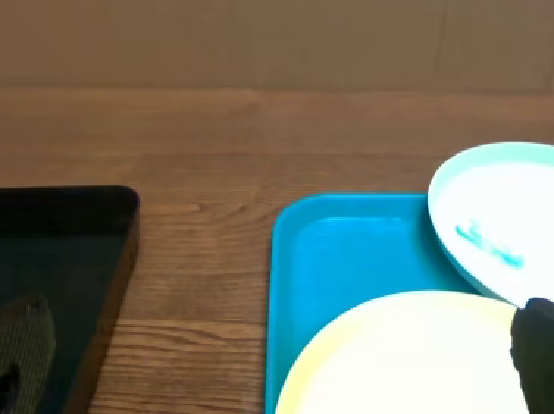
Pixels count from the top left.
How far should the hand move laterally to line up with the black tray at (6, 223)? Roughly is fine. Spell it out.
left: two hundred thirteen millimetres
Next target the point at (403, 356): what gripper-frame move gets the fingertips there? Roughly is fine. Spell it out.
right: sixty-eight millimetres, then down: one hundred fifty-four millimetres, then forward: one hundred twenty-four millimetres
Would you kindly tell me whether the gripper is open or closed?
The gripper appears to be open, with its fingers wide apart.
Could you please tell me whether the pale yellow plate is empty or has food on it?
It looks empty.
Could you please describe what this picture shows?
A wooden surface holds a dark tray on the left and a blue tray on the right with a pale yellow plate and a white and pale green dish, with dark gripper parts at the lower edges.
